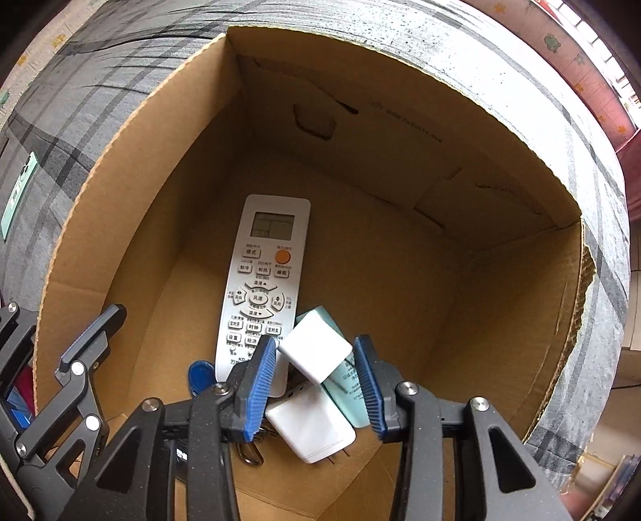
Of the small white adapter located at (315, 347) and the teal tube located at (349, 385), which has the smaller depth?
the small white adapter
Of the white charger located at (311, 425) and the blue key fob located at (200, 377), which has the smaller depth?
the white charger
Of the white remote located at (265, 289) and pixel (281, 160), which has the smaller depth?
the white remote located at (265, 289)
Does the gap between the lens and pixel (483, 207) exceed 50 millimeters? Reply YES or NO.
YES
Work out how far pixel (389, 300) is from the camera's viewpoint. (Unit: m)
0.171 meters
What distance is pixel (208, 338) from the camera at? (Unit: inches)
6.5 inches
